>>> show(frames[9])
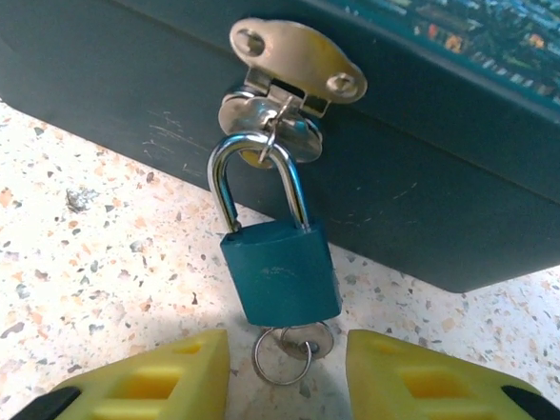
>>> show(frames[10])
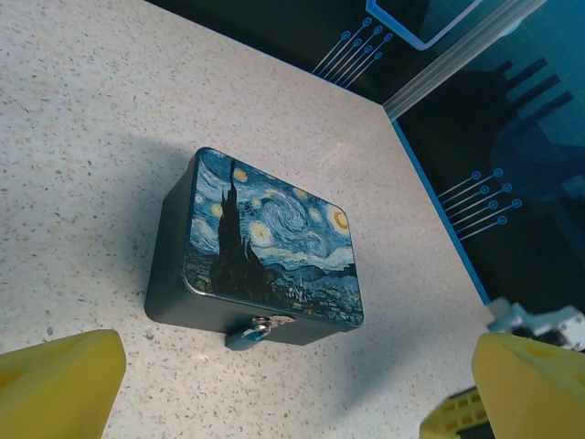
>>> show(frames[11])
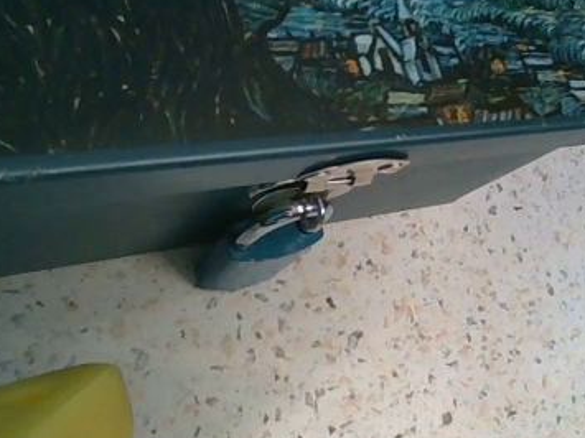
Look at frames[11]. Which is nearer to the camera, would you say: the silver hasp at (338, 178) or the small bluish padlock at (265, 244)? the silver hasp
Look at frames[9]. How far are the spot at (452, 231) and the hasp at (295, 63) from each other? 2.3 inches
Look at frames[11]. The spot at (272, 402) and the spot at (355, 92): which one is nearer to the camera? the spot at (355, 92)
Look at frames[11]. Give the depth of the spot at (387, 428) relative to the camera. 7.0 inches
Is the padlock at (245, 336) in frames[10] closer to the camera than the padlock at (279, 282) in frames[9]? no
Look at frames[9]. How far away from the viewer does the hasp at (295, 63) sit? 2.3 inches
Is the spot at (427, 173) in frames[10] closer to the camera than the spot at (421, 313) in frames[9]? no
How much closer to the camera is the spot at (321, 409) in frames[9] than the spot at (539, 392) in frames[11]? 4.0 inches
